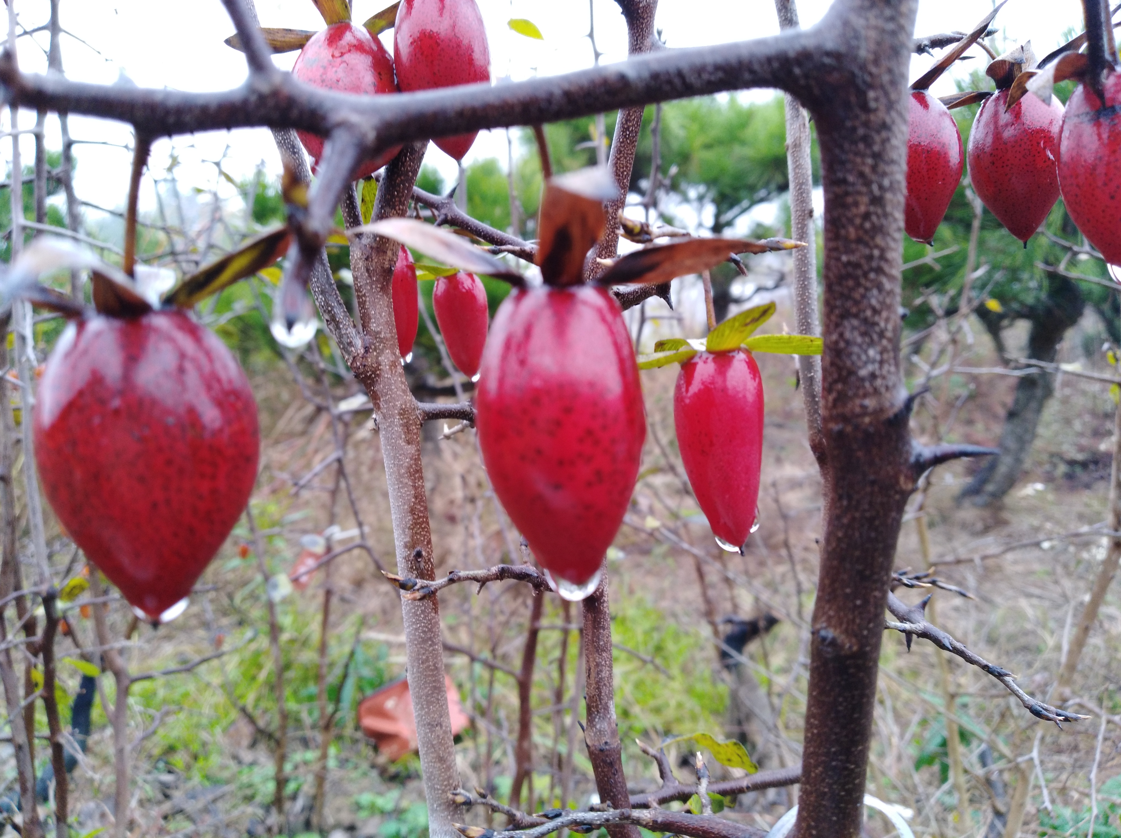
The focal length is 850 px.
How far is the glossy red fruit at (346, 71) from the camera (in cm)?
12.4
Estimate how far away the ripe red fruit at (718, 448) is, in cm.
12.7
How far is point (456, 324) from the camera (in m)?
0.166
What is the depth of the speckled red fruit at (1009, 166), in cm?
13.3
